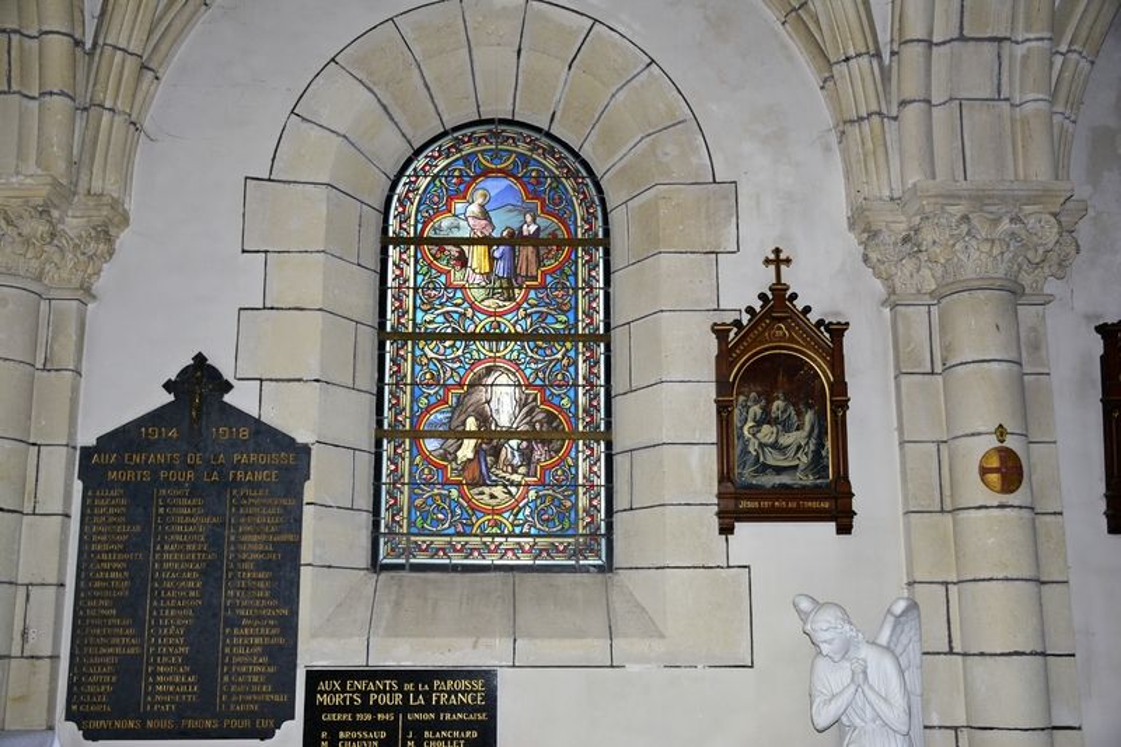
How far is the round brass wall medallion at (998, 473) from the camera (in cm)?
639.8
